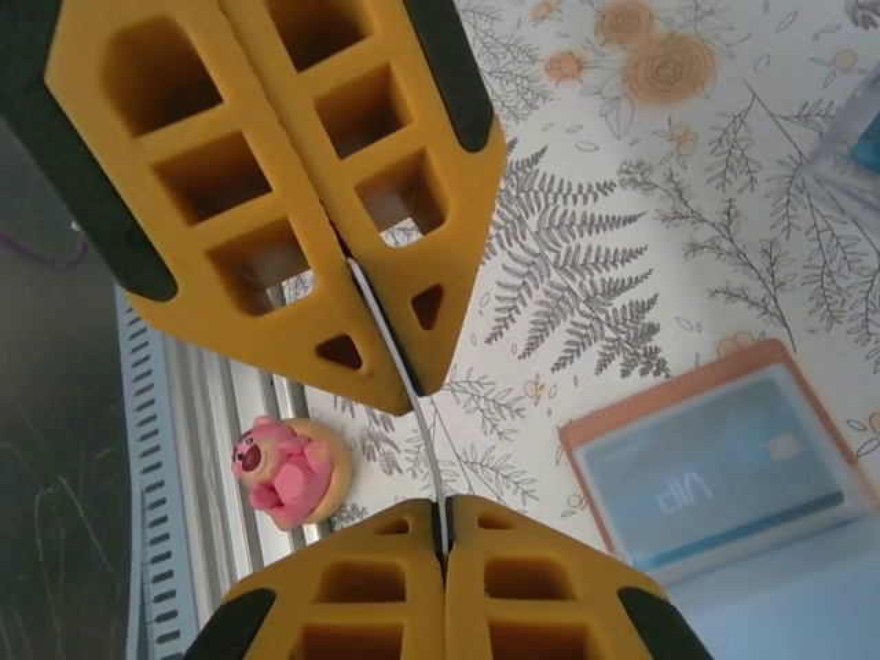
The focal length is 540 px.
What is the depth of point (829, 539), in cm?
20.5
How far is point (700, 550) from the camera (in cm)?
21.9
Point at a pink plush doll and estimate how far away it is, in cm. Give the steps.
Position in the image: (285, 466)
Endpoints: (241, 436), (322, 500)
Apparent span = sqrt((322 - 241)**2 + (500 - 436)**2) = 103 px
Actual span ~ 5.5 cm
Distance = focal length * actual span / apparent span = 540 * 5.5 / 103 = 28.8 cm
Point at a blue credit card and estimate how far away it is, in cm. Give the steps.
Position in the image: (722, 468)
Endpoints: (603, 516), (824, 429)
Apparent span = sqrt((824 - 603)**2 + (516 - 429)**2) = 238 px
Actual span ~ 9.5 cm
Distance = focal length * actual span / apparent span = 540 * 9.5 / 238 = 21.6 cm
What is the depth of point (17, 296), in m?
0.446
